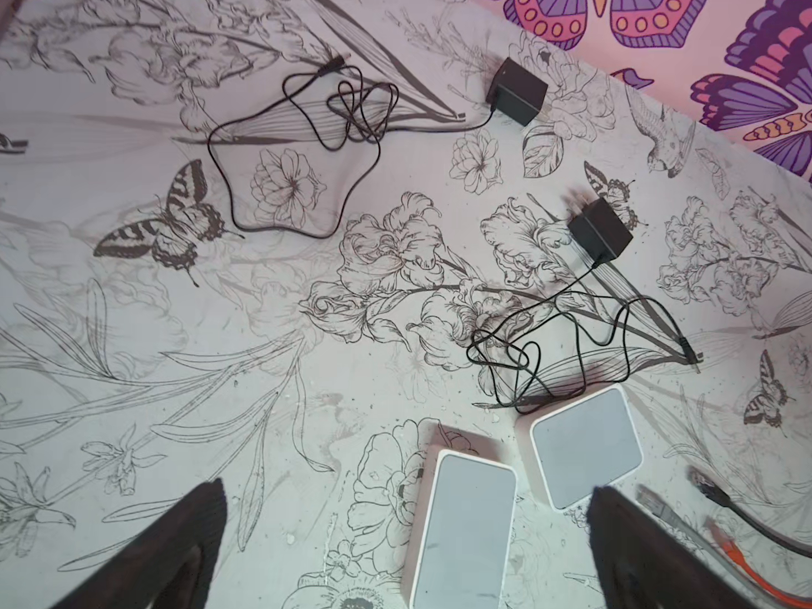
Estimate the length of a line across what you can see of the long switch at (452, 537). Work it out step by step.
Actual size ≈ 7.3 cm
Edges: (411, 530), (508, 547)
Size in pixels = sqrt((508 - 411)^2 + (547 - 530)^2) = 98 px
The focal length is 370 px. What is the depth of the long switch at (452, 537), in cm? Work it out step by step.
Distance = focal length * actual size / size in pixels = 370 * 7.3 / 98 = 27.6 cm
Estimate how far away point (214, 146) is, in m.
0.28
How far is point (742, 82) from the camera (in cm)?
42.5
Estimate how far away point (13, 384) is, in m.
0.23
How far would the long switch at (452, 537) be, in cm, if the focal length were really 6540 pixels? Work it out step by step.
Distance = focal length * actual size / size in pixels = 6540 * 7.3 / 98 = 487.2 cm
